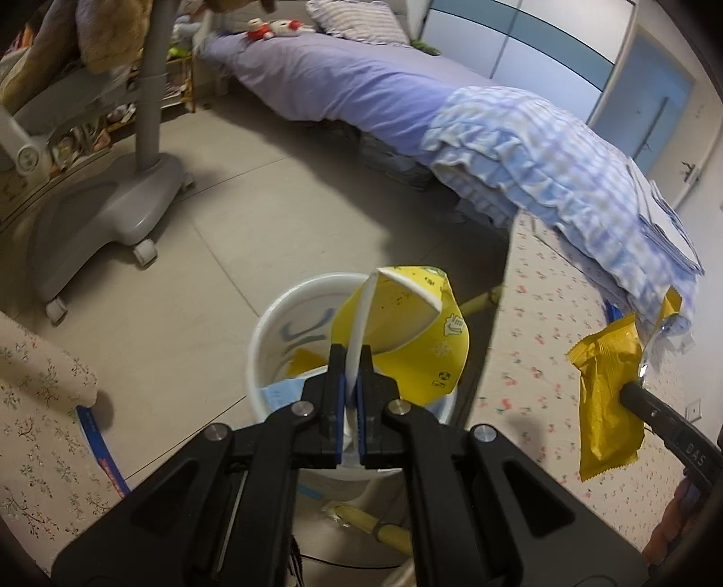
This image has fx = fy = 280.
how much further back is pixel 317,242 compared to pixel 150,451 -> 35.3 cm.
Is pixel 565,141 nearer the camera than pixel 304,127, or is it the reverse? -> Pixel 565,141.
How far are pixel 150,451 and pixel 304,127 from each other? -> 121.3 cm.
depth check: pixel 305,414 vs pixel 178,115, which is farther -> Pixel 178,115.
30 cm: is pixel 424,80 farther than that from the camera? Return a boolean. -> True
Give an estimate of the distance between pixel 424,80 and pixel 317,242. -> 50.7 cm.
